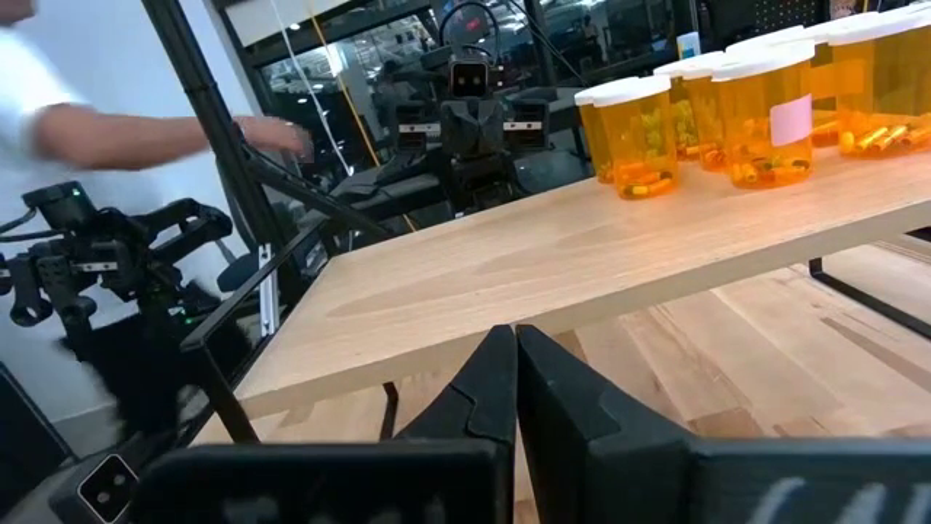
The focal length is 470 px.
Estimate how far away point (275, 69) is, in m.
3.658
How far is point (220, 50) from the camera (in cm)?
333.2
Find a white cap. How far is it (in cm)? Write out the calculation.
Location: (642, 88)
Edges: (595, 97), (669, 81)
Size in pixels = sqrt((669 - 595)**2 + (97 - 81)**2) = 76 px
Physical size ~ 4.3 cm
Distance = focal length * physical size / size in pixels = 470 * 4.3 / 76 = 26.6 cm
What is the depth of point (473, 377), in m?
0.077
